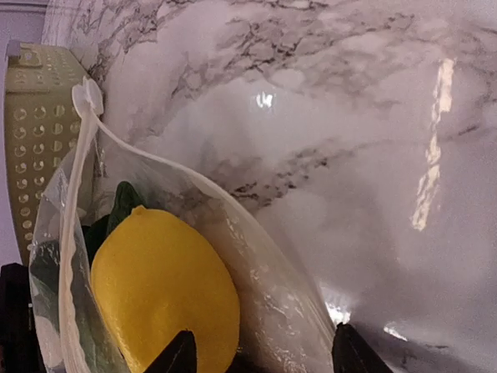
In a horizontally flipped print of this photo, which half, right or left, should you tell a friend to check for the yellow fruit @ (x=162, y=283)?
right
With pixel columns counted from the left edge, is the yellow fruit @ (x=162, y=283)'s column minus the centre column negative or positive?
negative
